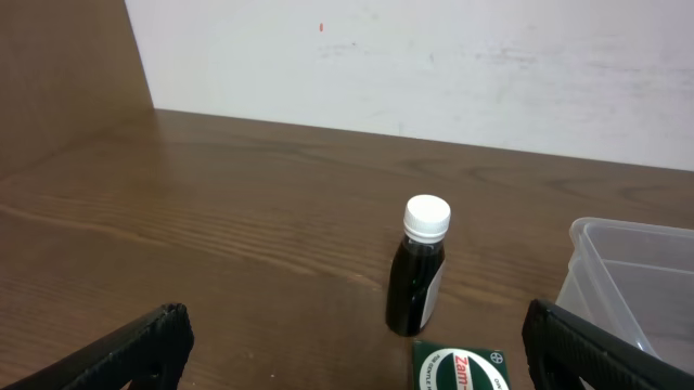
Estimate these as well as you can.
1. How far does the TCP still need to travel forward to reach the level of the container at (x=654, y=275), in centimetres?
Close to 14.5 centimetres.
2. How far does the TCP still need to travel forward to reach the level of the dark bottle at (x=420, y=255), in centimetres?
Close to 12.8 centimetres.
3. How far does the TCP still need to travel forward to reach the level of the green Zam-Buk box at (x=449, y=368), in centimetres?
Close to 8.4 centimetres.
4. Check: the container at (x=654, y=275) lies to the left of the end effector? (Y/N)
N
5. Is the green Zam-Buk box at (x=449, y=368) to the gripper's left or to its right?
Should be right.
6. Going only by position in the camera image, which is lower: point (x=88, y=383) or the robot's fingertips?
Point (x=88, y=383) is lower in the camera image.
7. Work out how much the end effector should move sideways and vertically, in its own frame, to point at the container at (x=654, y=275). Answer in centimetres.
The sideways and vertical offset from the gripper's axis to the container at (x=654, y=275) is 23.6 centimetres to the right and 10.2 centimetres down.
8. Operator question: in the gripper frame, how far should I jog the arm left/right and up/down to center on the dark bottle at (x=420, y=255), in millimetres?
The sideways and vertical offset from the gripper's axis to the dark bottle at (x=420, y=255) is 48 millimetres to the right and 70 millimetres down.
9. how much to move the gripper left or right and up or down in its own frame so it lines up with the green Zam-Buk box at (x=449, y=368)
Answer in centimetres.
The gripper should go 6.5 centimetres to the right and 12.9 centimetres down.
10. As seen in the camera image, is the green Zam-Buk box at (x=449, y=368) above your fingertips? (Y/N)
N.
